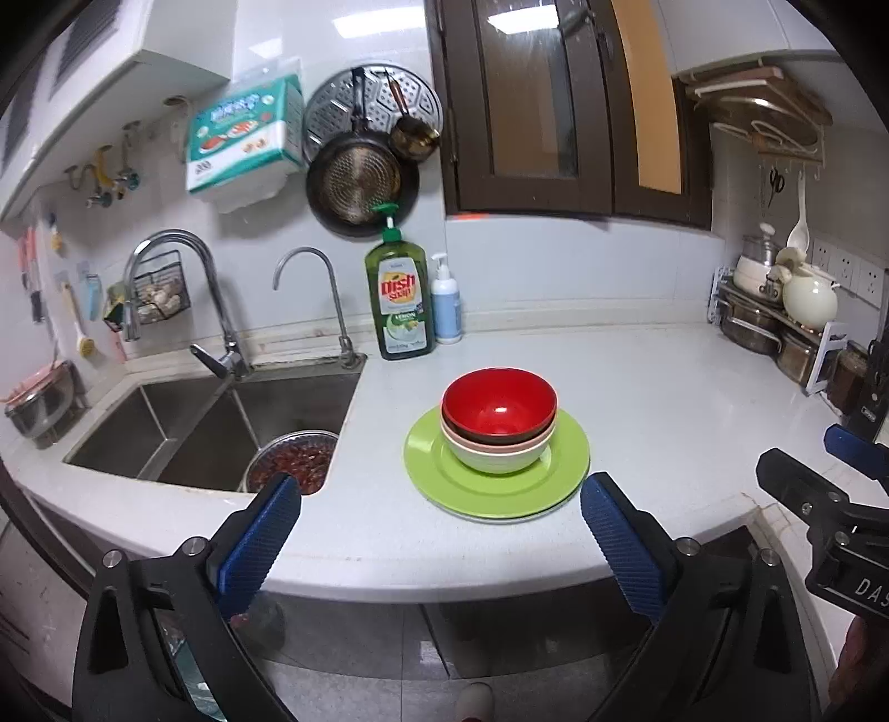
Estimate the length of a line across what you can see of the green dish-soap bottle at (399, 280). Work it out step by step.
Real size ≈ 10.6 cm
Opposite edges: (368, 285), (427, 276)
Apparent size = √((427 − 368)² + (285 − 276)²) = 60 px
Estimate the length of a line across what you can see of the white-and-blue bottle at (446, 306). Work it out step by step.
Real size ≈ 18.3 cm
Opposite edges: (441, 253), (450, 343)
Apparent size = √((450 − 441)² + (343 − 253)²) = 90 px
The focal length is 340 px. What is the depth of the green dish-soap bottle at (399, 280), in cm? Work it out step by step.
Distance from the camera = focal length × real size / apparent size = 340 × 10.6 / 60 = 60.1 cm
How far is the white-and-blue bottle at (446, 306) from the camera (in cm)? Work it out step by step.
Distance from the camera = focal length × real size / apparent size = 340 × 18.3 / 90 = 69.1 cm
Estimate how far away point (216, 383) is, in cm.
71.7
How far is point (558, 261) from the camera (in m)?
0.681
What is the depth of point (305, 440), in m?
0.702
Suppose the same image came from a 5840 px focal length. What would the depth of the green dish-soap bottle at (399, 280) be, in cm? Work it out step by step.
Distance from the camera = focal length × real size / apparent size = 5840 × 10.6 / 60 = 1031.7 cm
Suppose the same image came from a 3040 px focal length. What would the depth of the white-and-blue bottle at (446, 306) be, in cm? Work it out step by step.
Distance from the camera = focal length × real size / apparent size = 3040 × 18.3 / 90 = 618.1 cm
